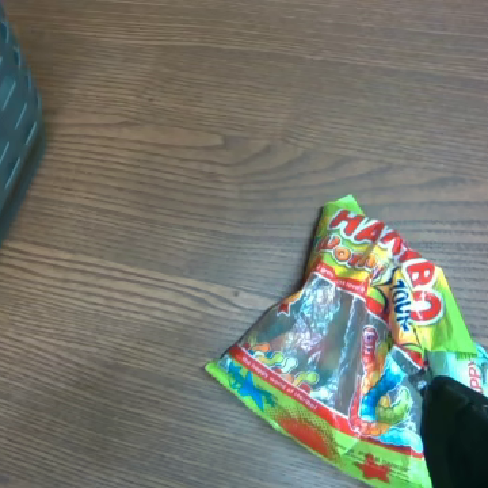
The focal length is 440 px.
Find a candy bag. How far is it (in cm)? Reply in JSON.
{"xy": [323, 368], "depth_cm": 26.6}
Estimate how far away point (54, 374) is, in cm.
31.6
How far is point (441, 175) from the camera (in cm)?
33.4
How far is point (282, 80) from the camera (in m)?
0.374
